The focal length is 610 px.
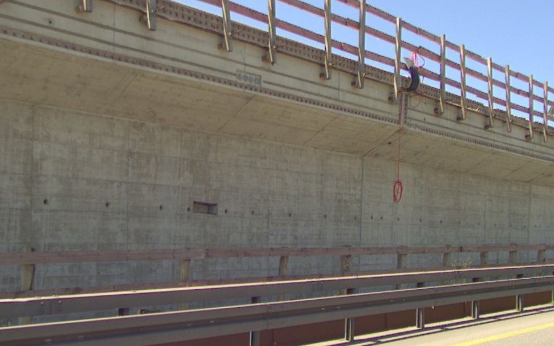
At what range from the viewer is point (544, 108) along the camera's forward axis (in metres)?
20.5

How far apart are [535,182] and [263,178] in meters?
13.6

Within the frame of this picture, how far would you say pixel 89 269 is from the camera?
373 inches

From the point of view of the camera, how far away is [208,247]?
1141 centimetres

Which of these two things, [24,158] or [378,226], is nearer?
[24,158]

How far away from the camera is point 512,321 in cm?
1125

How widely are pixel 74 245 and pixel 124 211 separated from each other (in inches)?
42.0

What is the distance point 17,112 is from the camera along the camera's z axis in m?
8.75

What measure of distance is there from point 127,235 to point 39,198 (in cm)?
172

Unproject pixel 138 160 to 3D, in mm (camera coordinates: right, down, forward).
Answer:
(-2374, -206, 10320)

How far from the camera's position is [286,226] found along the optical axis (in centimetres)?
1304

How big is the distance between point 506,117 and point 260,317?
13.5 m

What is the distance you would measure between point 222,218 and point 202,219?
0.52m

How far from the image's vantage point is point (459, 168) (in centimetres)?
1869

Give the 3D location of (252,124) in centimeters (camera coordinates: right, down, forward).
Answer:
(-51, -91, 1203)

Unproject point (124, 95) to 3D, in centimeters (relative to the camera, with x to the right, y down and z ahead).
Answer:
(-244, -120, 971)

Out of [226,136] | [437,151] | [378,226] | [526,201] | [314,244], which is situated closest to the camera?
[226,136]

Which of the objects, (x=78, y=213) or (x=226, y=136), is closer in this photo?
(x=78, y=213)

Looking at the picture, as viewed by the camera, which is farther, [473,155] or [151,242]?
[473,155]

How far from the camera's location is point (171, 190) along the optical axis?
10829 mm

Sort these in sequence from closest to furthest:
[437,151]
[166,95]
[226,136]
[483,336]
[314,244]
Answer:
[483,336] < [166,95] < [226,136] < [314,244] < [437,151]

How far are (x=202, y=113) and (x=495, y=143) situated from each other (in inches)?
403

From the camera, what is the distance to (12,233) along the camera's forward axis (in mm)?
8568
